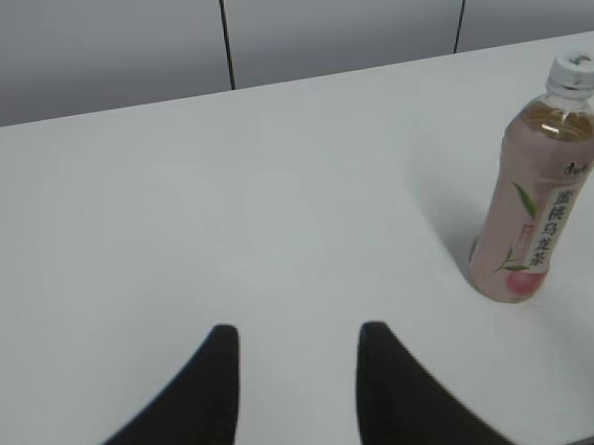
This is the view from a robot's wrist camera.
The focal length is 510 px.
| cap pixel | x=577, y=69 |
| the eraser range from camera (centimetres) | Not in this picture |
